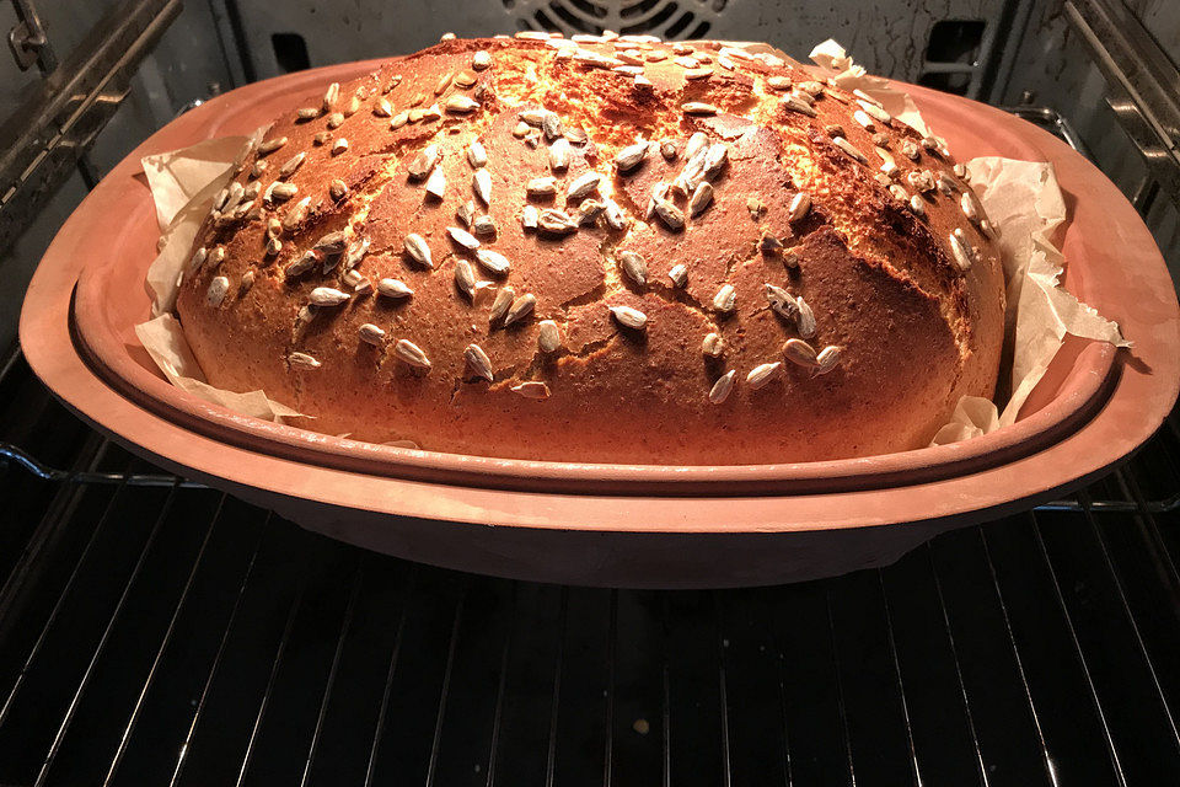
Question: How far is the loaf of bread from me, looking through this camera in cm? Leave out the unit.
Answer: 38.6

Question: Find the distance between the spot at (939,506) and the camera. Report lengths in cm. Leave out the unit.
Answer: 34.4

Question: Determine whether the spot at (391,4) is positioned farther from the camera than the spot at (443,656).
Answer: yes

